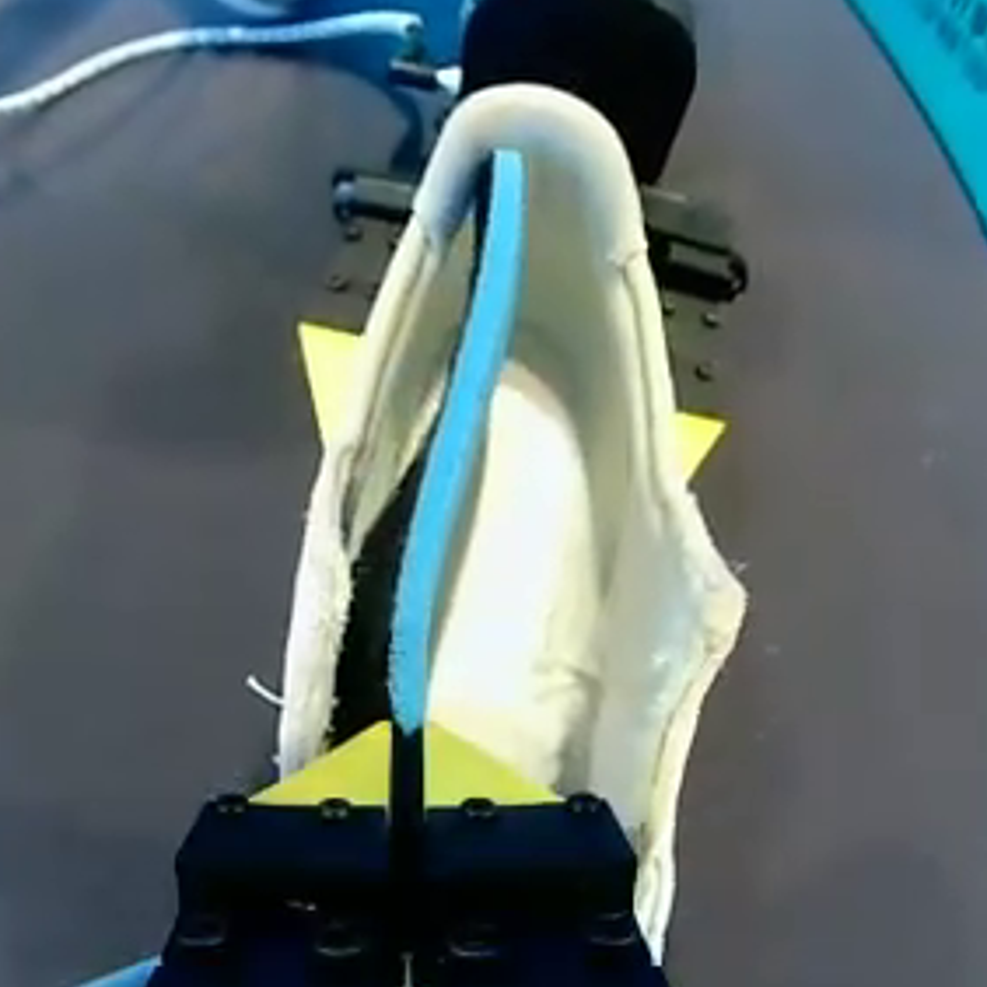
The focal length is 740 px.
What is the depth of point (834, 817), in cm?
17.8
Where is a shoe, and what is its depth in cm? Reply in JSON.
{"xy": [519, 589], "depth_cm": 15.6}
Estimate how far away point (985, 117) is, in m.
0.271
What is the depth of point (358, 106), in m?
0.321
